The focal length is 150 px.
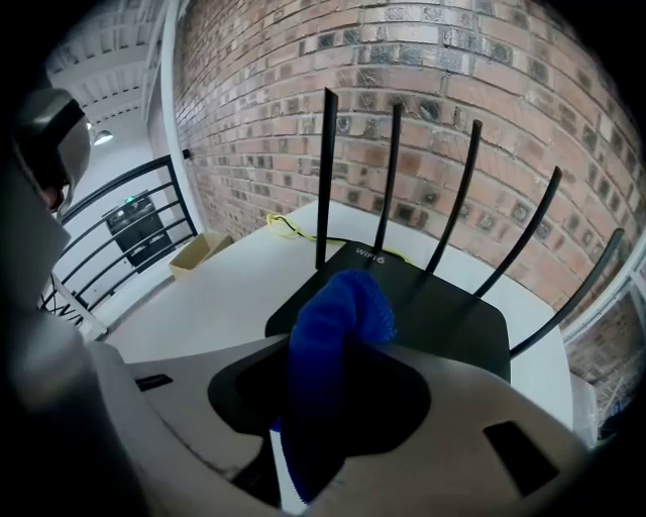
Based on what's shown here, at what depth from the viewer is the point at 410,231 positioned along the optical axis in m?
0.358

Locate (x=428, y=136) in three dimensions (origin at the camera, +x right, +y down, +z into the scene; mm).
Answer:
(225, -259, 234)

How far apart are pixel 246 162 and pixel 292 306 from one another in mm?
743

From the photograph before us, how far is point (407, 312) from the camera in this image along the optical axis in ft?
0.472

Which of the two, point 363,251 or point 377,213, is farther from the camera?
point 377,213

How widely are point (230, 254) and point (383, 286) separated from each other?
0.262 metres

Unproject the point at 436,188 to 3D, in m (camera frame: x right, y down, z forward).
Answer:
(0.261, -0.160, 0.284)

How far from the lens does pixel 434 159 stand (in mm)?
253

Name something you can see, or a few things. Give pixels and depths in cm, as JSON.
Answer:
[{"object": "cloth", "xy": [338, 313], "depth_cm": 9.8}, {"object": "router", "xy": [425, 309], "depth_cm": 14.6}]

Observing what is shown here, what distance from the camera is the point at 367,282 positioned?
0.117 meters

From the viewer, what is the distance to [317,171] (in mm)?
439

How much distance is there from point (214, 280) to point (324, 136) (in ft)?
0.815

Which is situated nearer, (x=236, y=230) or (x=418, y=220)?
(x=418, y=220)

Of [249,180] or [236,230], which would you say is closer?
[249,180]

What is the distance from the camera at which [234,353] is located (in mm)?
62

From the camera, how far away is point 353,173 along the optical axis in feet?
1.249

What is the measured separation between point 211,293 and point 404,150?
1.537 ft

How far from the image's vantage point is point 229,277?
221 mm
